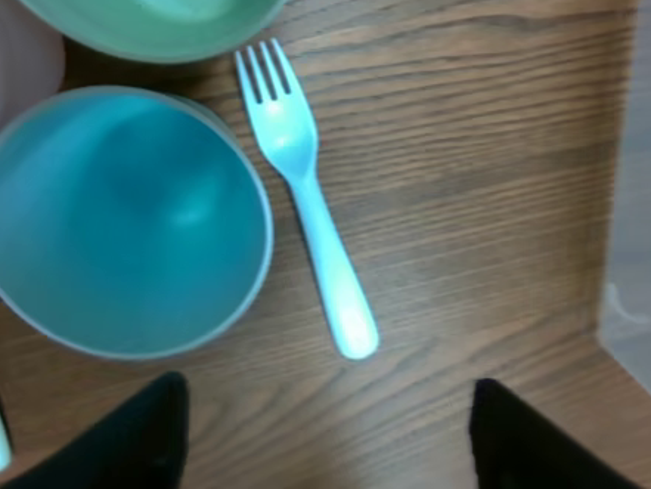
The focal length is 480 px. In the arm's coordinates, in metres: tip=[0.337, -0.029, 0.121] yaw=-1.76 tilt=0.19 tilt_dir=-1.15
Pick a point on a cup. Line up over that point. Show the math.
Cup: pixel (155, 9)
Where the gripper would land: (285, 201)
Offset right in the image ~ -0.047 m
Offset up in the image ~ 0.079 m
Image right, in the arm's axes = (cos(yaw), sin(yaw)) = (cos(-1.76), sin(-1.76)) = (-0.188, -0.982)
Image up, in the arm's axes = (-sin(yaw), cos(yaw)) = (0.982, -0.188)
Move = offset right * image right + offset up * image up = -0.047 * (-0.188, -0.982) + 0.079 * (0.982, -0.188) = (0.086, 0.031) m
New position = tip + move = (0.337, -0.029) + (0.086, 0.031) = (0.423, 0.002) m
Distance to move = sqrt(0.086**2 + 0.031**2) = 0.091 m
Lined up already (within 0.02 m)? 0.091 >= 0.02, so no
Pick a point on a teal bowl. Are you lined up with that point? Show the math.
Teal bowl: pixel (121, 213)
Where the gripper would land: (285, 201)
Offset right in the image ~ -0.066 m
Offset up in the image ~ 0.004 m
Image right, in the arm's axes = (cos(yaw), sin(yaw)) = (cos(-1.76), sin(-1.76)) = (-0.188, -0.982)
Image up, in the arm's axes = (-sin(yaw), cos(yaw)) = (0.982, -0.188)
Move = offset right * image right + offset up * image up = -0.066 * (-0.188, -0.982) + 0.004 * (0.982, -0.188) = (0.016, 0.064) m
New position = tip + move = (0.337, -0.029) + (0.016, 0.064) = (0.353, 0.035) m
Distance to move = sqrt(0.016**2 + 0.064**2) = 0.066 m
Lined up (within 0.02 m)? 0.066 >= 0.02, so no
